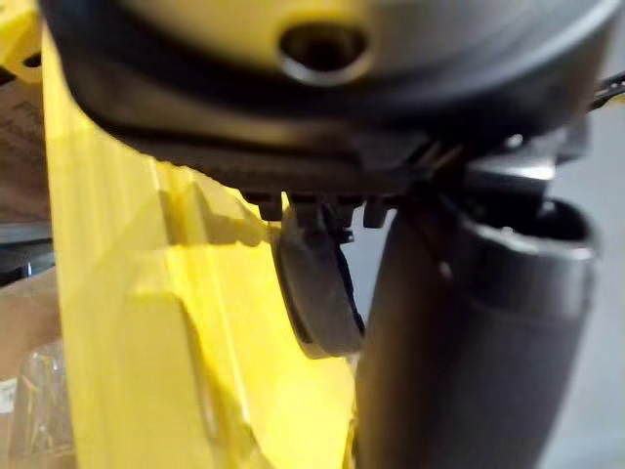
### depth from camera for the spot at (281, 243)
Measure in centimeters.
Estimated at 17.4 centimeters.

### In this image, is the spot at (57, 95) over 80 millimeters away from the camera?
Yep

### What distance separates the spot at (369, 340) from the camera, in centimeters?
Looks like 7.7 centimeters.

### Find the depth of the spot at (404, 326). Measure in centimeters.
The depth is 6.0 centimeters.

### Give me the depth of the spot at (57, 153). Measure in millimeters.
Somewhere near 109 millimeters.

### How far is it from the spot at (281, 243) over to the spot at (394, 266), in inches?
The distance is about 4.6 inches.

